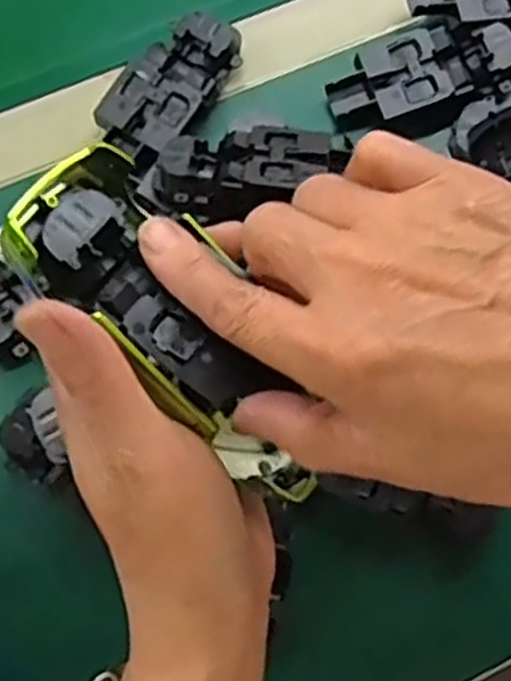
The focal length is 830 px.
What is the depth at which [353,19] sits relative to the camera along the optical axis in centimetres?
44.5

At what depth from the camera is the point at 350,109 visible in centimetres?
41.9

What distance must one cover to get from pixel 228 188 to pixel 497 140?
0.13 m

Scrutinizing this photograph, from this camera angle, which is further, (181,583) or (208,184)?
(208,184)

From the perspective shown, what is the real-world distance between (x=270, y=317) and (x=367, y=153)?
2.22 inches

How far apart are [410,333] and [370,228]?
0.119ft

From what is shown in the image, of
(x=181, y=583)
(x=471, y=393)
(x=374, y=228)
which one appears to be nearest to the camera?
(x=471, y=393)

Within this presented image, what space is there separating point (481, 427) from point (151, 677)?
13.7 cm

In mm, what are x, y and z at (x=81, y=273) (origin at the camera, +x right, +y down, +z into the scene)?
(-55, -22, 266)

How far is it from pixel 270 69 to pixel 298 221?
0.23 m

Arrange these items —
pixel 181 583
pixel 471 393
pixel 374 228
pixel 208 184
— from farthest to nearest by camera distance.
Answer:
pixel 208 184, pixel 181 583, pixel 374 228, pixel 471 393

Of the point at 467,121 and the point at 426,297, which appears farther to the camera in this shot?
the point at 467,121

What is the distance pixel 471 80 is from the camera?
40.5 cm

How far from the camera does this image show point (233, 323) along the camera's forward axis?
245 mm

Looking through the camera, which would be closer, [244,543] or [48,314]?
[48,314]

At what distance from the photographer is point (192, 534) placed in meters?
0.25

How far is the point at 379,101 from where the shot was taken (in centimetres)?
40.8

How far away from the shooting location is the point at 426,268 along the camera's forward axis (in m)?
0.22

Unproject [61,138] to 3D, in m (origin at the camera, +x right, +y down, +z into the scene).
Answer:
(-0.103, -0.108, 0.438)

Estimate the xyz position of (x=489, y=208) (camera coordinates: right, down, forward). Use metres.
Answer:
(0.064, -0.036, 0.222)

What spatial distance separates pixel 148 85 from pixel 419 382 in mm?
262

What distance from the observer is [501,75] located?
1.343 ft

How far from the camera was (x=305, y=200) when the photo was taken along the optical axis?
9.95 inches
